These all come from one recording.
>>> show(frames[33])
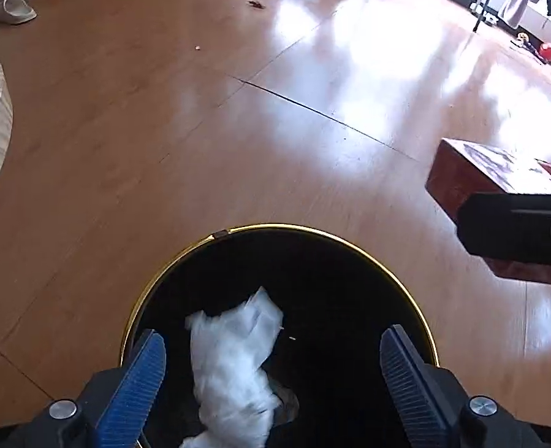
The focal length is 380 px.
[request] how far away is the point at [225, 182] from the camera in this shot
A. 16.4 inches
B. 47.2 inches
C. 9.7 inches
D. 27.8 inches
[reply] D
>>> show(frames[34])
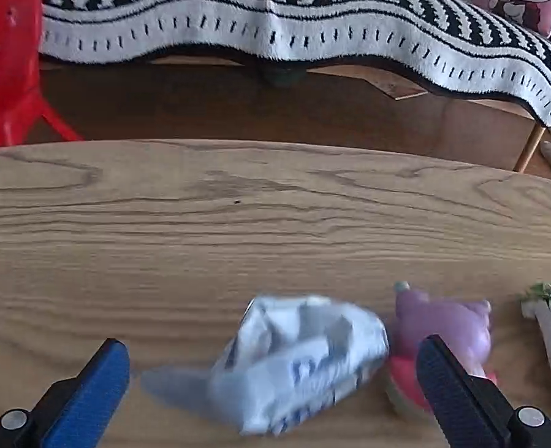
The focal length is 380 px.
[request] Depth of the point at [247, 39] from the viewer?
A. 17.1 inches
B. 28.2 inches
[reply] B
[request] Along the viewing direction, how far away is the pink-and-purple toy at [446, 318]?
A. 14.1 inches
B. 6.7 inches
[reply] B
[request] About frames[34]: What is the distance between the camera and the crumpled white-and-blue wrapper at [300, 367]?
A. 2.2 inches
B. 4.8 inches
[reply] B
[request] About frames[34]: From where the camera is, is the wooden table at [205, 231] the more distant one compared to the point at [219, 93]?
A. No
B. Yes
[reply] A
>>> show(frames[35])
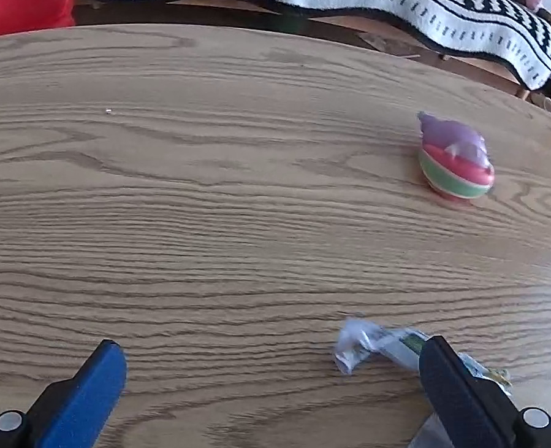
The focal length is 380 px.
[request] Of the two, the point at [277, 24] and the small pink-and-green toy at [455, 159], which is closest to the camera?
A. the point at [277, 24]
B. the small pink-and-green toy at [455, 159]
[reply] B
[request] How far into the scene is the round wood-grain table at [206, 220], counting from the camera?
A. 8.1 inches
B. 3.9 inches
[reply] A
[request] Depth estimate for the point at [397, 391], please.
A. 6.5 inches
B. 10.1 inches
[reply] A
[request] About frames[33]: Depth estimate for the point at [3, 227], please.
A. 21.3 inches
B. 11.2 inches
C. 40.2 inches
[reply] A
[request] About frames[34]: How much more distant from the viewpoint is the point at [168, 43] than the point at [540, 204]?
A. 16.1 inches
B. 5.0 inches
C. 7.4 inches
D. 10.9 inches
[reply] A
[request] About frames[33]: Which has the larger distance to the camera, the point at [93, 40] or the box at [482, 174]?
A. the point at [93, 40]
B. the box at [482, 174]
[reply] A
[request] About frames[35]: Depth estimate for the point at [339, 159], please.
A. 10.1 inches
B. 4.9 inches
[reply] A
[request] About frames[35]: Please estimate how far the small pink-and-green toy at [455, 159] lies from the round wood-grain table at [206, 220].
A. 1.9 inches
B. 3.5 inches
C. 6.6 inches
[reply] C
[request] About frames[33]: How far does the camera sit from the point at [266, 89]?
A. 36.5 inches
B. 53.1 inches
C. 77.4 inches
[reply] A
